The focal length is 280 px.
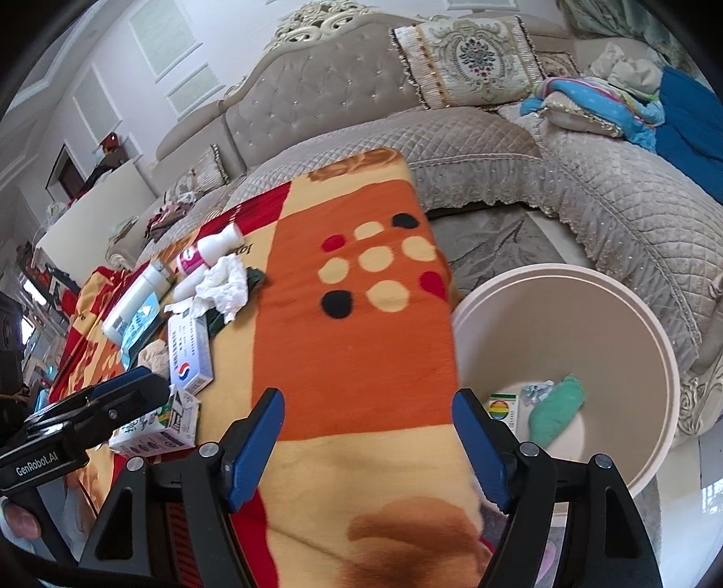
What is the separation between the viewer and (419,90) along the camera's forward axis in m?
0.991

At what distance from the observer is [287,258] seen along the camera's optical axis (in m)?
0.307

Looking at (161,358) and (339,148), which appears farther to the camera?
(339,148)

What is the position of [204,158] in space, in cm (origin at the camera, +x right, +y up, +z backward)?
(-103.2, 104.9, -135.9)

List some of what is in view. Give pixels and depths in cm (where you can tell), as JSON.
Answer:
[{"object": "rainbow-printed box", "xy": [504, 405], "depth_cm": 40.1}, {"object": "drink carton", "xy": [160, 425], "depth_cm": 16.5}, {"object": "round cream waste bin", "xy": [650, 343]}, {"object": "green cloth", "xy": [556, 411], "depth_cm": 34.8}]

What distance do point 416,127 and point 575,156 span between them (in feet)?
1.893

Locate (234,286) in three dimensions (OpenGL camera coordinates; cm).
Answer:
(-12.7, 3.5, -25.2)

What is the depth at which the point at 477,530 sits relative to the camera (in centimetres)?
10.7

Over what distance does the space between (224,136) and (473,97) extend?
4.795ft

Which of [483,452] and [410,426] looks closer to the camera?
[483,452]

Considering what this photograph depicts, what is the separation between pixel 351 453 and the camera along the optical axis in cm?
14.8

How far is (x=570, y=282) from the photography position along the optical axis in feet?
0.821

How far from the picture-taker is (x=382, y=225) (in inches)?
11.12

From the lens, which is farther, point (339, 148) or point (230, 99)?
point (230, 99)

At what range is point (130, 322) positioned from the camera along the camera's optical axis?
35.3cm

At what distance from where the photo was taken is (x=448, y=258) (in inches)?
36.79

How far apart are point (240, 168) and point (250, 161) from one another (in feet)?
0.338

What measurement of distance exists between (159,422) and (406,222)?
0.292 meters
